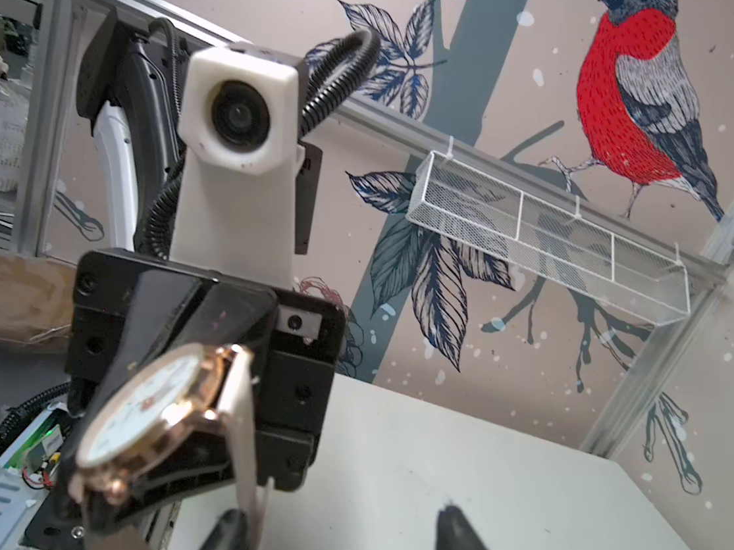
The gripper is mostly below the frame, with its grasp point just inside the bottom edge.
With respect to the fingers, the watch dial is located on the left.
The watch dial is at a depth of 0.09 metres.
